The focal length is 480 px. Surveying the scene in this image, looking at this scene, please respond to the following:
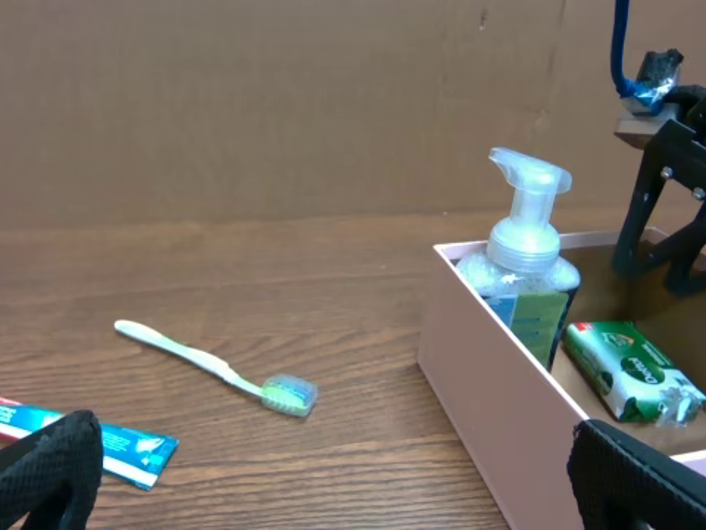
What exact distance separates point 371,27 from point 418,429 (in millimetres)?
425

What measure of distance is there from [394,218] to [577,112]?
27.4cm

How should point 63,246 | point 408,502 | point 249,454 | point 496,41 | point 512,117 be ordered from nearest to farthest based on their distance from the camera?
point 408,502, point 249,454, point 63,246, point 496,41, point 512,117

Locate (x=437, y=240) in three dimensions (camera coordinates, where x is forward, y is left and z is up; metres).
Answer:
(0.579, -0.101, 0.029)

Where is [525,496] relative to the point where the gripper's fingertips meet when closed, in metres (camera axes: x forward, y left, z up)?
(0.150, -0.092, -0.085)

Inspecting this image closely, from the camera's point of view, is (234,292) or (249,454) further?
(234,292)

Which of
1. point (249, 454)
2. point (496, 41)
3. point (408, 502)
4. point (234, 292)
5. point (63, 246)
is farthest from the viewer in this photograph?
point (496, 41)

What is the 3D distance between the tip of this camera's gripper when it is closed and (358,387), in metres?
0.265

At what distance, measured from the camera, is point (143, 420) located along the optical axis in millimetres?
315

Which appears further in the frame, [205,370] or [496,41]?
[496,41]

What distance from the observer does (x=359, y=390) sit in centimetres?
35.0

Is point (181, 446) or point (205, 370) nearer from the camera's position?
point (181, 446)

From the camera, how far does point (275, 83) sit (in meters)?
0.536

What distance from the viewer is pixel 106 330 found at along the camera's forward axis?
39.8 cm

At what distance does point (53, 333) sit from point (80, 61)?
28.8 cm

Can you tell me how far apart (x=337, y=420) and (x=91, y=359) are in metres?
0.200

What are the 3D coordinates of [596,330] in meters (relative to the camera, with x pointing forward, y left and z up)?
(0.382, -0.193, -0.052)

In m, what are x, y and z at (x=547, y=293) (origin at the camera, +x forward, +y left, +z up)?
(0.304, -0.123, -0.018)

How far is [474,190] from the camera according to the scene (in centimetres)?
65.4

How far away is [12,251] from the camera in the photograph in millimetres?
511

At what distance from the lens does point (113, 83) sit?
0.502 metres

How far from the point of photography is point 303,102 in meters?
0.552

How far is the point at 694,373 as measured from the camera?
1.156ft

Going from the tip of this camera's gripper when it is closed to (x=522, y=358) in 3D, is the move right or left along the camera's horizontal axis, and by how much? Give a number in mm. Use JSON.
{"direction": "right", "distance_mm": 87}

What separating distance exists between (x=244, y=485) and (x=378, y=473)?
0.262 feet

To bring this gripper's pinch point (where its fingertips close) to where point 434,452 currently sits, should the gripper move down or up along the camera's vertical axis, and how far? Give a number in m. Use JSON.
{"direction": "down", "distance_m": 0.085}

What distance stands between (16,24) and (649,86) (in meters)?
0.557
